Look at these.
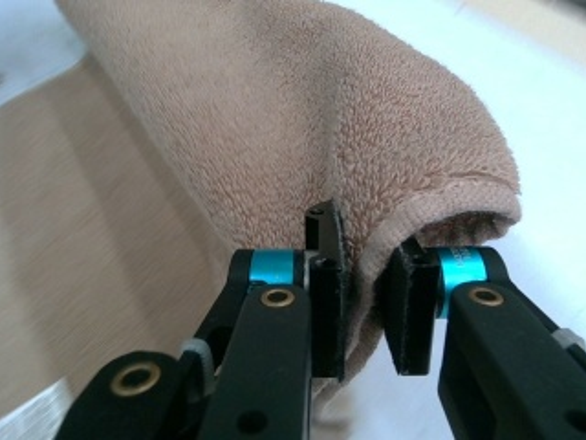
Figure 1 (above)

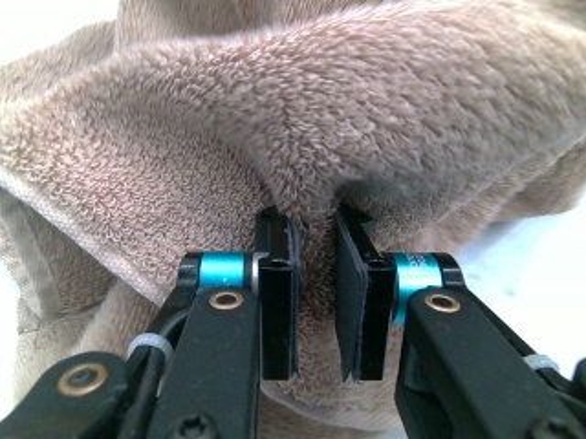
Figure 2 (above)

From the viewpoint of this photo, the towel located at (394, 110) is 0.094 m away.
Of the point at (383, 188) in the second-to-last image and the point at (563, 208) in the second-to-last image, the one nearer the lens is the point at (383, 188) in the second-to-last image.
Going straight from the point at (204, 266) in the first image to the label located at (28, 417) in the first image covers 0.109 m.
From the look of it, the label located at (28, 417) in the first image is 0.200 m from the camera.
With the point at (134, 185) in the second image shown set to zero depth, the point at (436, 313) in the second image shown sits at -0.039 m.
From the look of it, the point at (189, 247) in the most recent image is 0.108 m from the camera.
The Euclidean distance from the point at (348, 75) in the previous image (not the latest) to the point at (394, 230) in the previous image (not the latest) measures 0.068 m.
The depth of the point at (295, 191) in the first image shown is 0.138 m.
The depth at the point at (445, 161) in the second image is 0.097 m.
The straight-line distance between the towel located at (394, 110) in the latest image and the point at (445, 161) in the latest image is 0.017 m.
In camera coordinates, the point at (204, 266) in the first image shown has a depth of 0.225 m.
